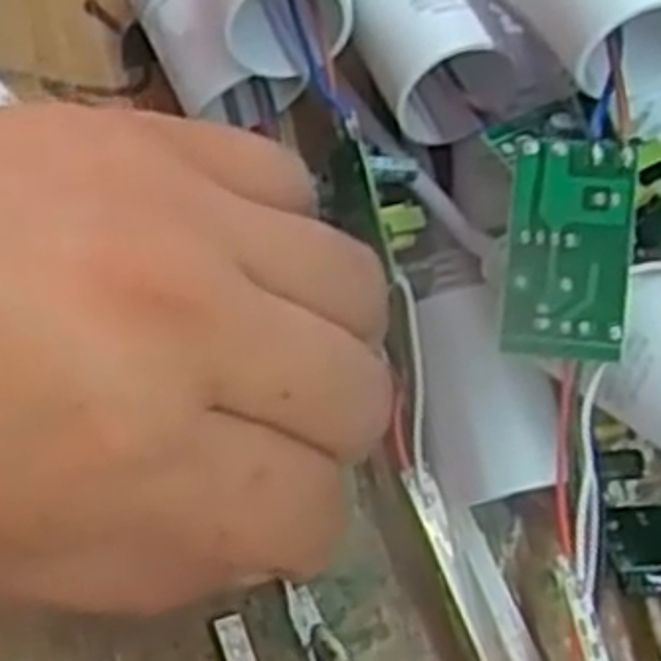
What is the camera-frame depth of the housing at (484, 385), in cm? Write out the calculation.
Opposite edges: (480, 281), (494, 502)
Real size parallel to the image plane ≈ 4.6 cm
Apparent size = √((494 - 480)² + (502 - 281)²) = 221 px
Focal length ≈ 1250 px
Depth = focal length × real size / apparent size = 1250 × 4.6 / 221 = 26.0 cm
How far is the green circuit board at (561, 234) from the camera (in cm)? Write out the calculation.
Opposite edges: (578, 137), (561, 360)
Real size parallel to the image plane ≈ 3.9 cm
Apparent size = √((578 - 561)² + (360 - 137)²) = 224 px
Depth = focal length × real size / apparent size = 1250 × 3.9 / 224 = 21.8 cm
